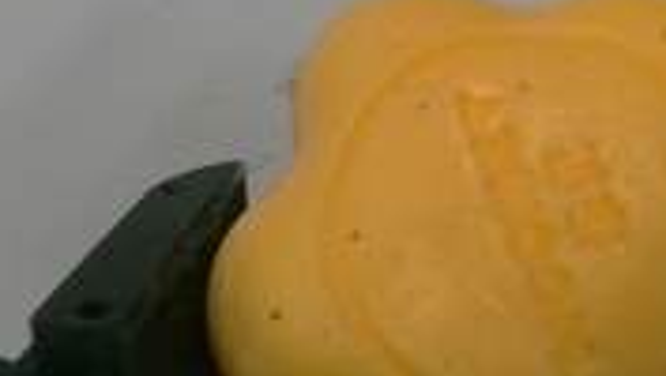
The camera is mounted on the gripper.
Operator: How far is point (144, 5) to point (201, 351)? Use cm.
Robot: Roughly 10.1 centimetres
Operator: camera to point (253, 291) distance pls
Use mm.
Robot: Roughly 72 millimetres
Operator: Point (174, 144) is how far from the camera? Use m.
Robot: Roughly 0.156 metres
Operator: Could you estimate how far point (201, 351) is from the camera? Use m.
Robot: Roughly 0.082 metres
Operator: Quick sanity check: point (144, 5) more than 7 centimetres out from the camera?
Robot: Yes
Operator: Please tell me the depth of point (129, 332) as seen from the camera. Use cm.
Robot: Roughly 6.8 centimetres
